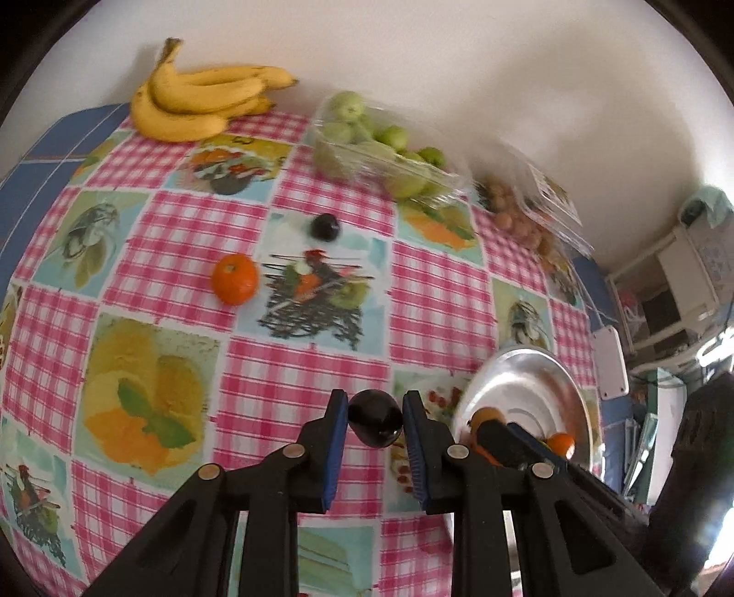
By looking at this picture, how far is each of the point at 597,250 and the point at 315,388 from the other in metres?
0.695

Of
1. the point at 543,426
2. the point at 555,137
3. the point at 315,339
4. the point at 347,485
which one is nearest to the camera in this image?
the point at 347,485

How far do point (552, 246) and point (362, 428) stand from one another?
43.1 cm

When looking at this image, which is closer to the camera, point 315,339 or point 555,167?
point 315,339

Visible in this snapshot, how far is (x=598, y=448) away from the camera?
29.3cm

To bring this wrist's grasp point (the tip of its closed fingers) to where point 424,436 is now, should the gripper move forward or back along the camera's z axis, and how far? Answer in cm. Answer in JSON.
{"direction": "back", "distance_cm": 4.1}

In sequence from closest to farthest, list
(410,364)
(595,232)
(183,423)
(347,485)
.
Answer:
(183,423), (347,485), (410,364), (595,232)

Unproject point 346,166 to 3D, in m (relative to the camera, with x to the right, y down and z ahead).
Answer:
(-0.026, -0.155, 0.247)

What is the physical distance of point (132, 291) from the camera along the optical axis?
163 mm

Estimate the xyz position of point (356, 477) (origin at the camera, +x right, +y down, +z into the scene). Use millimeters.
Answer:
(-11, 111, 181)

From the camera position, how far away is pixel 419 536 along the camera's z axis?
0.577ft

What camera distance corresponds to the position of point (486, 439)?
14.0cm

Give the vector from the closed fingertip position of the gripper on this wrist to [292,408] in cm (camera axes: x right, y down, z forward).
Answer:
(-5.5, 2.5, 5.4)

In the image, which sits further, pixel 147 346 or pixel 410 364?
pixel 410 364

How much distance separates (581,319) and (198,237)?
529 millimetres

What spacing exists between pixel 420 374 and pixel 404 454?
0.224 ft

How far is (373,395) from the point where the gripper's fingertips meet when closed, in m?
0.004

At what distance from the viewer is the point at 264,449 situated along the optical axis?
0.545ft

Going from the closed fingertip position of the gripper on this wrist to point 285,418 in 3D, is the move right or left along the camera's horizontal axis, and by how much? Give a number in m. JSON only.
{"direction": "left", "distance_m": 0.059}

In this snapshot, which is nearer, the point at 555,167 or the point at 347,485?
the point at 347,485

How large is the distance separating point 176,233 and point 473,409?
30.6cm

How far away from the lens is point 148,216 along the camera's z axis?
186mm

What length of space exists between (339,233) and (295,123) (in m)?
0.218

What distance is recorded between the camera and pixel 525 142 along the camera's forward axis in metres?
0.332

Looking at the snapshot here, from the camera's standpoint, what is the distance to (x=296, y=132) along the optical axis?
0.296 m

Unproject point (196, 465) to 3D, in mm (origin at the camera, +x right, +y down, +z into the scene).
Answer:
(-117, 95, 143)

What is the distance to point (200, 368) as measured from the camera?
16.9 centimetres
